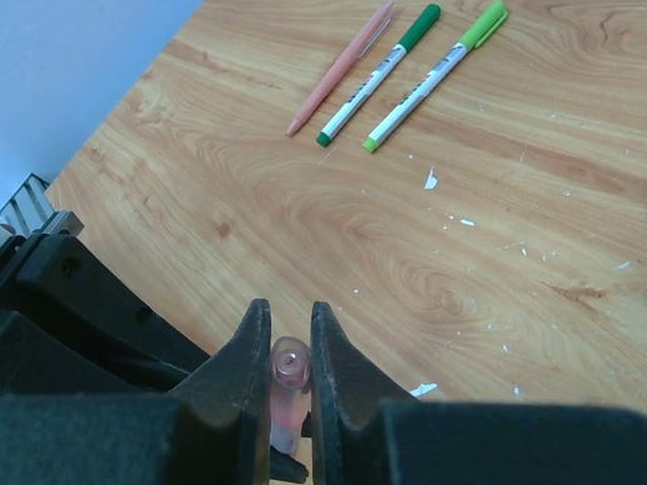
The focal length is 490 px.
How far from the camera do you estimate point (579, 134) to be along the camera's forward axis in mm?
284

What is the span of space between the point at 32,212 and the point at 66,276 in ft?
1.760

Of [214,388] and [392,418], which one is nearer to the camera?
[392,418]

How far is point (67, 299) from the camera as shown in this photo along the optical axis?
0.155 m

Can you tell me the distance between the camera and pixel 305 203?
0.366m

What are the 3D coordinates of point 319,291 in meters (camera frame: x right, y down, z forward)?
(-0.003, 0.033, 0.321)

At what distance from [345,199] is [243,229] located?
91mm

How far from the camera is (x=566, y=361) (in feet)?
0.758

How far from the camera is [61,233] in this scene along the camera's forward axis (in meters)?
0.171

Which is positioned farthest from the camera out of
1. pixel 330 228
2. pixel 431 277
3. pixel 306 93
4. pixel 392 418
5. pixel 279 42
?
pixel 279 42

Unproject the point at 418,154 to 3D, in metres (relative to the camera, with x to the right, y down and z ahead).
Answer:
(0.064, -0.060, 0.334)

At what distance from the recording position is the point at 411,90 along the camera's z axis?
367mm

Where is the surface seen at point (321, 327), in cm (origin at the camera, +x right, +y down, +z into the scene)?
(-0.1, 2.1, 11.8)

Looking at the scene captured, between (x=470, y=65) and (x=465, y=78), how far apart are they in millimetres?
12

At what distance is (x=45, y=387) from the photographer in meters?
0.143

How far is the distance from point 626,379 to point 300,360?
17.1cm

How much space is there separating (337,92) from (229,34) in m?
0.226

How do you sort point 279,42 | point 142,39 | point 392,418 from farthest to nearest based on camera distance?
point 142,39, point 279,42, point 392,418

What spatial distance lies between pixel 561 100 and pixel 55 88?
614mm

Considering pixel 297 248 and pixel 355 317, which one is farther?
pixel 297 248

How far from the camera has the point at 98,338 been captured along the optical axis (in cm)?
16.4

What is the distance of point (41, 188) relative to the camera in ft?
2.086

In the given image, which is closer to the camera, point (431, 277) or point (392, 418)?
point (392, 418)
